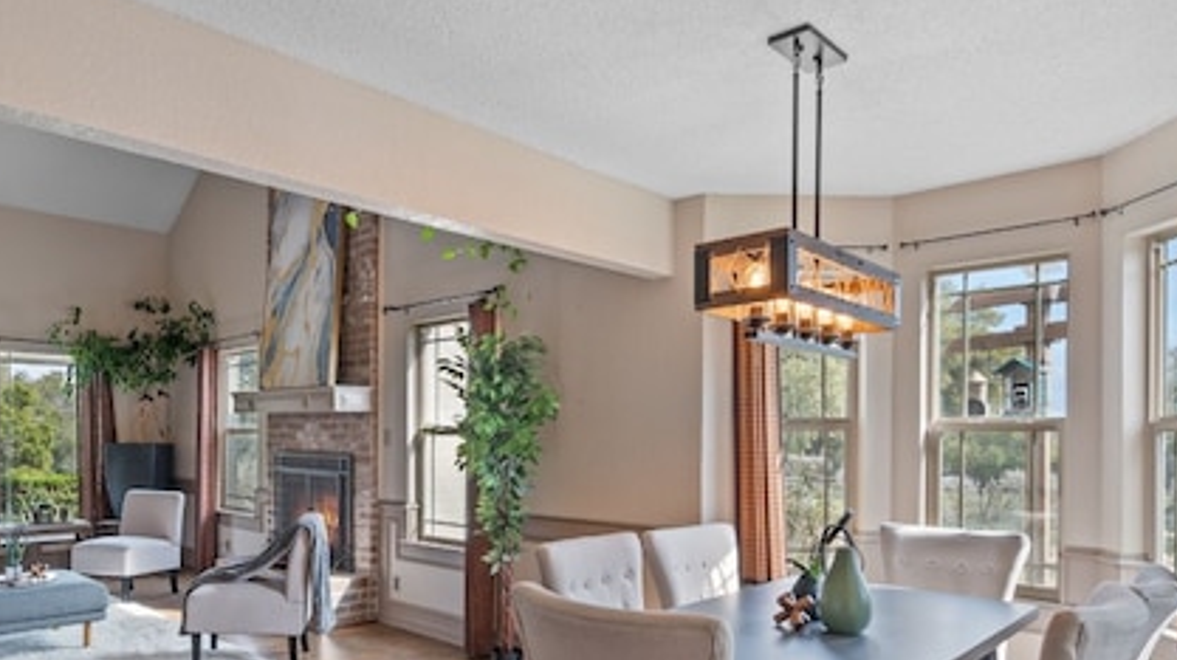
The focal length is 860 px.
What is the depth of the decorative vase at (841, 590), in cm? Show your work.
Edges: (853, 547), (840, 636)
Actual span ≈ 27.0 cm
Apparent span = √((853 − 840)² + (636 − 547)²) = 90 px
Depth = focal length × actual span ÷ apparent span = 860 × 27.0 ÷ 90 = 258.0 cm
